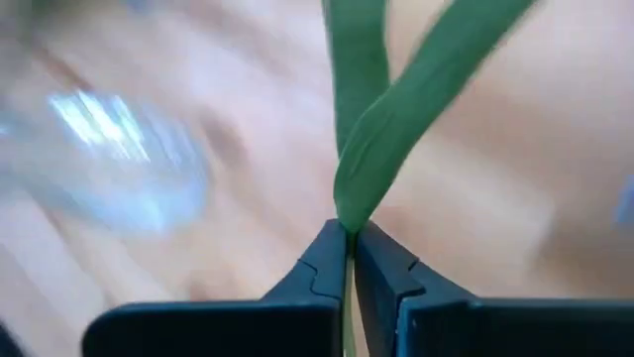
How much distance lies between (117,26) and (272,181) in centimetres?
24.3

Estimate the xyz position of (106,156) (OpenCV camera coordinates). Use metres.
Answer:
(-0.200, -0.021, 0.293)

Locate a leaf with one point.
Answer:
(426, 89)

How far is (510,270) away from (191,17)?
317mm

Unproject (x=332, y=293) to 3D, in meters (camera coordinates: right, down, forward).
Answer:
(0.001, 0.021, 0.060)

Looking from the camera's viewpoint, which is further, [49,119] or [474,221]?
[49,119]

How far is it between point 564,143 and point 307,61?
0.175 m

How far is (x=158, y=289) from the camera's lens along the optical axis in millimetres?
251

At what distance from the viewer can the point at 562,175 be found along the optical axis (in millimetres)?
179

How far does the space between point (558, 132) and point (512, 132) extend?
0.92 inches

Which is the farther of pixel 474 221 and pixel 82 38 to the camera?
pixel 82 38

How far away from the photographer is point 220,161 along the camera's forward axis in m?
0.252

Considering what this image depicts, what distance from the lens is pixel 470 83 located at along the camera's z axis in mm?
203

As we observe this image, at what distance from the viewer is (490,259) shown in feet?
0.602

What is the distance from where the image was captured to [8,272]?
0.309m

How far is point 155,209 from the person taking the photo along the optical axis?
10.41 inches

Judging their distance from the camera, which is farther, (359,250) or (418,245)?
(418,245)

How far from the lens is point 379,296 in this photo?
71mm
